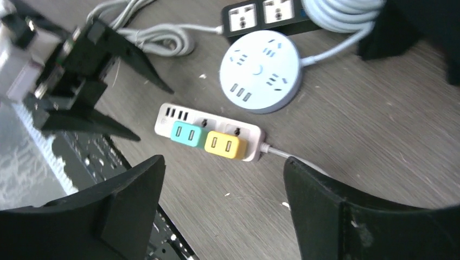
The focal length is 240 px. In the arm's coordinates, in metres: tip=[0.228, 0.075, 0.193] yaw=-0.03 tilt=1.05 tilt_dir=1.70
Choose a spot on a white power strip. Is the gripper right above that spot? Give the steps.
White power strip: pixel (173, 112)
Where the gripper would land: (261, 165)
Gap right in the picture ~ -0.124 m
Gap up in the picture ~ 0.078 m
Picture right, in the arm's axes = (cos(yaw), sin(yaw)) = (cos(-0.03), sin(-0.03)) = (1.000, -0.030)
Picture up, in the arm's axes = (-sin(yaw), cos(yaw)) = (0.030, 1.000)
Move = gap right * picture right + gap up * picture up = -0.124 * (1.000, -0.030) + 0.078 * (0.030, 1.000) = (-0.122, 0.082) m
Target = tip + move = (0.228, 0.075) + (-0.122, 0.082) = (0.106, 0.157) m
Distance to move = sqrt((-0.122)**2 + 0.082**2) = 0.147 m
Lined up (within 0.02 m)? 0.147 >= 0.02, so no
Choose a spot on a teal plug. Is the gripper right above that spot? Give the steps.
Teal plug: pixel (189, 135)
Where the gripper would land: (261, 165)
Gap right in the picture ~ -0.076 m
Gap up in the picture ~ 0.036 m
Picture right, in the arm's axes = (cos(yaw), sin(yaw)) = (cos(-0.03), sin(-0.03)) = (1.000, -0.030)
Picture up, in the arm's axes = (-sin(yaw), cos(yaw)) = (0.030, 1.000)
Move = gap right * picture right + gap up * picture up = -0.076 * (1.000, -0.030) + 0.036 * (0.030, 1.000) = (-0.075, 0.038) m
Target = tip + move = (0.228, 0.075) + (-0.075, 0.038) = (0.153, 0.113) m
Distance to move = sqrt((-0.075)**2 + 0.038**2) = 0.084 m
Lined up (within 0.02 m)? 0.084 >= 0.02, so no
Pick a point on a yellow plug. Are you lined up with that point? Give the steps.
Yellow plug: pixel (224, 144)
Where the gripper would land: (261, 165)
Gap right in the picture ~ -0.032 m
Gap up in the picture ~ 0.023 m
Picture right, in the arm's axes = (cos(yaw), sin(yaw)) = (cos(-0.03), sin(-0.03)) = (1.000, -0.030)
Picture up, in the arm's axes = (-sin(yaw), cos(yaw)) = (0.030, 1.000)
Move = gap right * picture right + gap up * picture up = -0.032 * (1.000, -0.030) + 0.023 * (0.030, 1.000) = (-0.031, 0.024) m
Target = tip + move = (0.228, 0.075) + (-0.031, 0.024) = (0.197, 0.099) m
Distance to move = sqrt((-0.031)**2 + 0.024**2) = 0.039 m
Lined up (within 0.02 m)? 0.039 >= 0.02, so no
